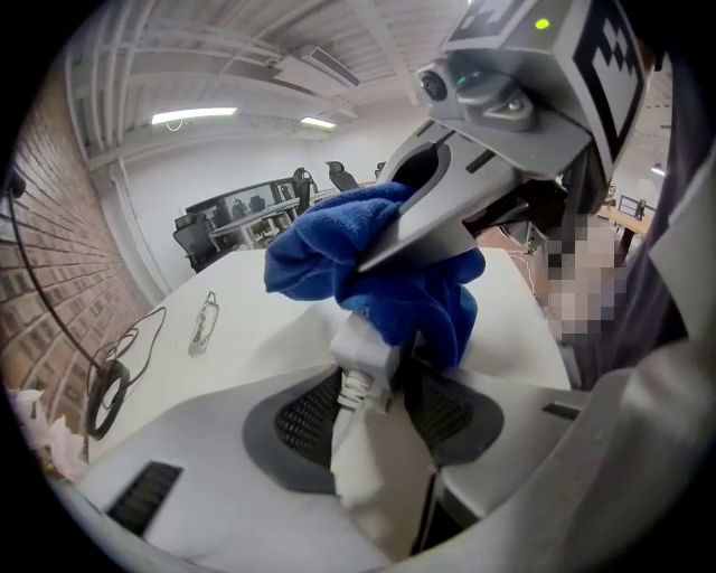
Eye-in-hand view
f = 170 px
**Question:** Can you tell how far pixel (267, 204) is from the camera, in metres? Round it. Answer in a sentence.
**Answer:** The distance between the lens and pixel (267, 204) is 3.6 m.

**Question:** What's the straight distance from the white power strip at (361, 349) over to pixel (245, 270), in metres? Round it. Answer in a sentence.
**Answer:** The distance of the white power strip at (361, 349) from pixel (245, 270) is about 0.4 m.

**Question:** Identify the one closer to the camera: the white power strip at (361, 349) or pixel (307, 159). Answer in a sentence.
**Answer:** Of the white power strip at (361, 349) and pixel (307, 159), nearest the camera position is the white power strip at (361, 349).

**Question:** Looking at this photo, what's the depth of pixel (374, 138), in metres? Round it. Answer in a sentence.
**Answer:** From where the picture was taken, pixel (374, 138) is about 3.8 m away.

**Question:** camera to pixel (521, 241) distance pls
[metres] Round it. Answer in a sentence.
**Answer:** From where the picture was taken, pixel (521, 241) is about 0.1 m away.

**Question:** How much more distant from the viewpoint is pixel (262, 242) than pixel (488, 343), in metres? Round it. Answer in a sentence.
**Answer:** Seen from the camera, pixel (262, 242) lies further off than pixel (488, 343) by about 2.9 m.

